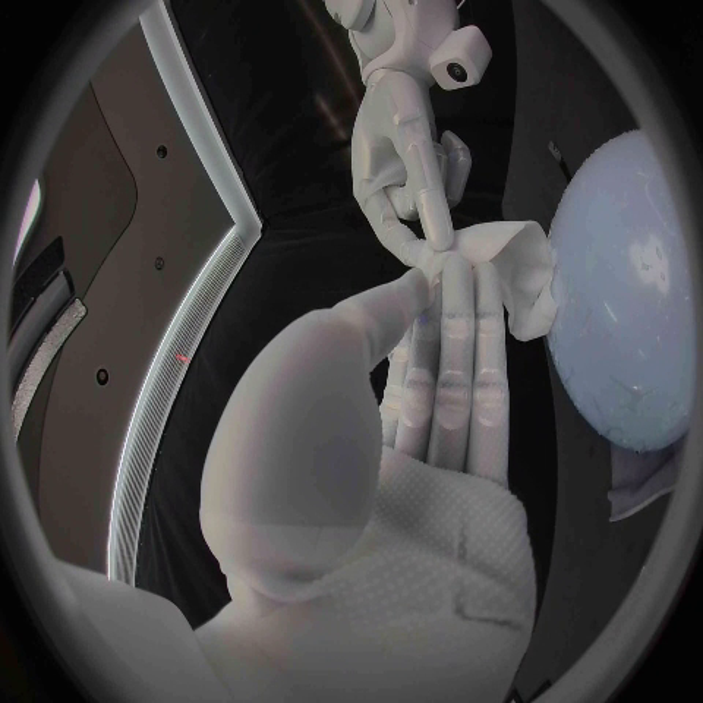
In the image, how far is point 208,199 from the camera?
0.982 m

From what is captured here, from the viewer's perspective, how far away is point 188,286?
99.8 cm

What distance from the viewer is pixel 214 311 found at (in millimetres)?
1199

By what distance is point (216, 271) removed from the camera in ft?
3.832

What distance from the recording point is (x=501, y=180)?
73.6 cm

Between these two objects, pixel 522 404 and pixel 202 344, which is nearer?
pixel 522 404

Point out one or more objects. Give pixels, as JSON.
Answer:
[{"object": "balloon", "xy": [630, 306]}, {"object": "mask", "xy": [519, 277]}]

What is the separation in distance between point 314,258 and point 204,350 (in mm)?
849

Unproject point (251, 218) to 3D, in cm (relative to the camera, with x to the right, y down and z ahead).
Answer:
(-82.7, -86.6, 134.5)

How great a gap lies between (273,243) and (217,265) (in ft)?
1.400

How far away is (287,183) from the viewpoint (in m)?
1.146

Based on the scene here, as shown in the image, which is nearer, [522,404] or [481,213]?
[522,404]

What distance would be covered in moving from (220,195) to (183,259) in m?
0.456

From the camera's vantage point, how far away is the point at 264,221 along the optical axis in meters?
1.450

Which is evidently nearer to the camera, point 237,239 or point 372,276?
point 372,276

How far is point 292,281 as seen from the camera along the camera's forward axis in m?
1.061

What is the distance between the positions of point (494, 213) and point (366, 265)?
2.462 feet

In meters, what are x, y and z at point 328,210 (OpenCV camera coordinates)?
(-0.167, -0.763, 1.194)
